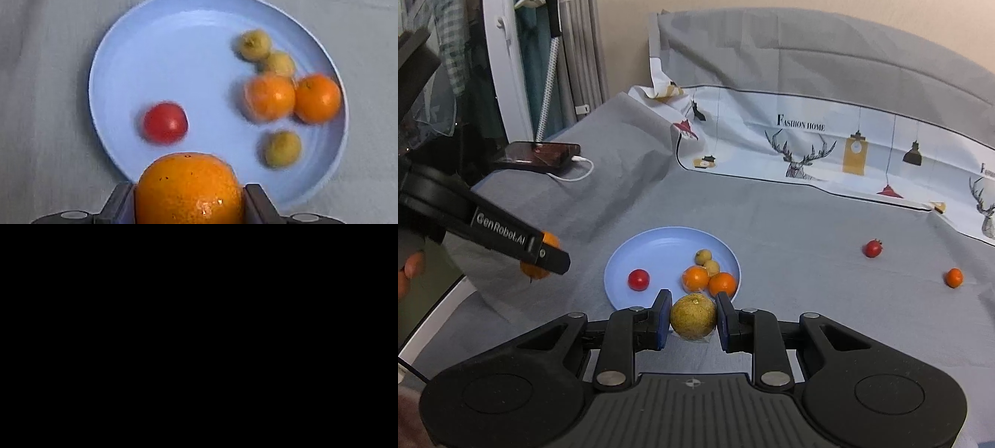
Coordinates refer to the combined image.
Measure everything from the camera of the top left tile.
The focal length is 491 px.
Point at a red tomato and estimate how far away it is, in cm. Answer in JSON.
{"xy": [164, 121], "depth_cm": 33.2}
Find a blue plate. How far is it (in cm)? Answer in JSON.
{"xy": [134, 31], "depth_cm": 37.9}
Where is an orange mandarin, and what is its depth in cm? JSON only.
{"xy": [189, 215], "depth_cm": 12.5}
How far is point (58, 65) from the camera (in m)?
0.364
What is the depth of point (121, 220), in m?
0.111
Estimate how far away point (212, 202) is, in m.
0.127
